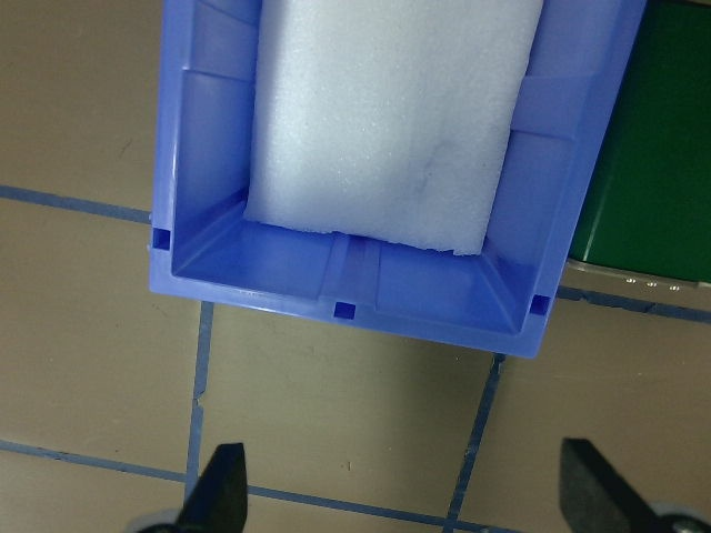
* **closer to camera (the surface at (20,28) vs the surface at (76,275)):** The surface at (20,28)
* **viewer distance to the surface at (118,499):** 18 in
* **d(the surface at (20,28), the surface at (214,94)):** 7 in
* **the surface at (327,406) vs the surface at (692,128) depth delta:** 6 in
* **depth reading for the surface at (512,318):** 10 in
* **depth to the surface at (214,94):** 10 in
